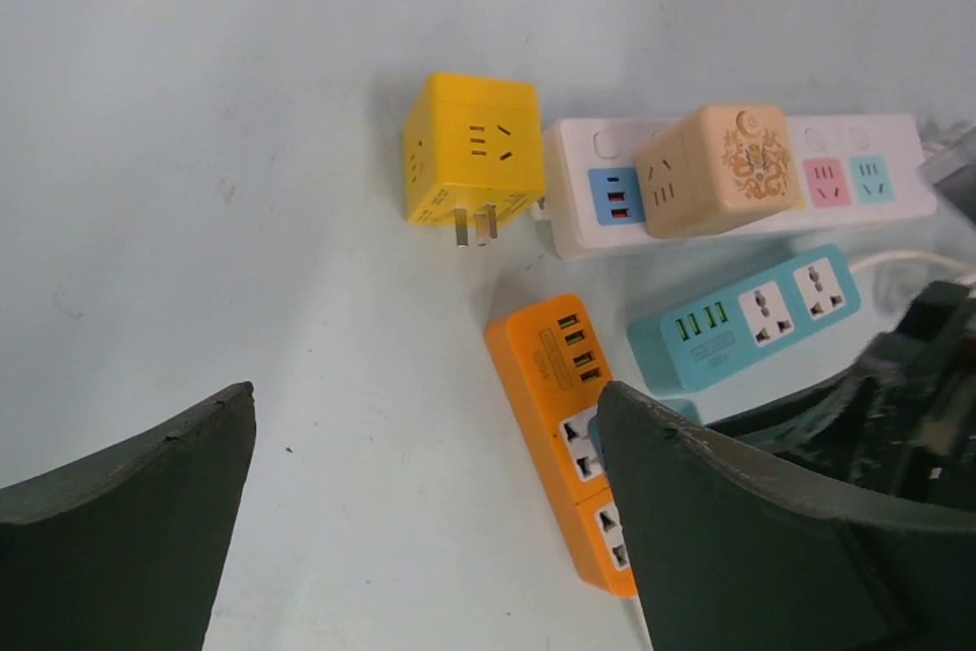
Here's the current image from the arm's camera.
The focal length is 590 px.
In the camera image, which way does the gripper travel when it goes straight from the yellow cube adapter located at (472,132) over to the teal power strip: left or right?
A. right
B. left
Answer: A. right
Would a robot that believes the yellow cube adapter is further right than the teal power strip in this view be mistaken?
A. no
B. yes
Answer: B. yes
